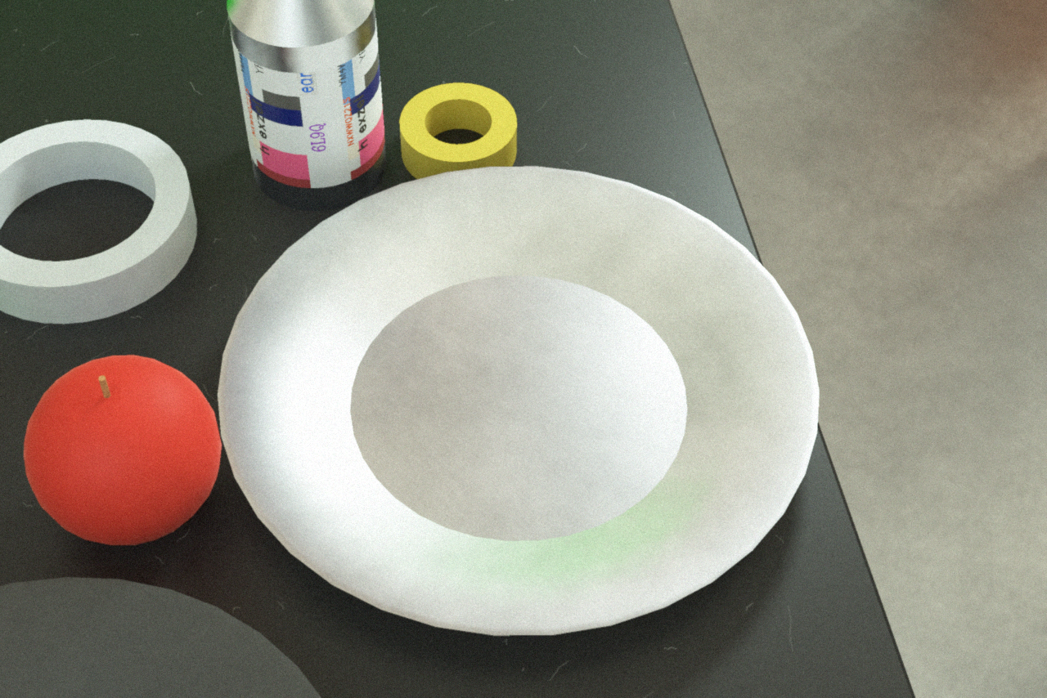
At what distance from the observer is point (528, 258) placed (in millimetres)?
710

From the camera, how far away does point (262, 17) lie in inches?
26.07

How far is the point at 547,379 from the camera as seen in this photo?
669 mm

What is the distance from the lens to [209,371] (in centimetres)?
67.5

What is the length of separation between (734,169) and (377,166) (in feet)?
4.615

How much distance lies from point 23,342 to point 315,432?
14.3cm

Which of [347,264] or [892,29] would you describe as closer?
[347,264]

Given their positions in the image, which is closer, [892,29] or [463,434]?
[463,434]

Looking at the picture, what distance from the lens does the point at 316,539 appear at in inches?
23.61

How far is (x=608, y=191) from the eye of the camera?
0.719 meters

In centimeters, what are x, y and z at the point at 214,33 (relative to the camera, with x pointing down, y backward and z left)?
(-16.3, -81.9, 16.0)

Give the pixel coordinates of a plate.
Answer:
[518,400]

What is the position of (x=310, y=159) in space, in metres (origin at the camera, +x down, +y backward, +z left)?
(-0.085, -0.712, 0.096)

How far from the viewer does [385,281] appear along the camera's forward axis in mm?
697

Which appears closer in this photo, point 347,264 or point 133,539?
point 133,539

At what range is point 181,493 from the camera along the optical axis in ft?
1.922

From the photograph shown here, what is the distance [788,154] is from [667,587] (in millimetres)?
1597

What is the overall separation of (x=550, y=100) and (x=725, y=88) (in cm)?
145.6
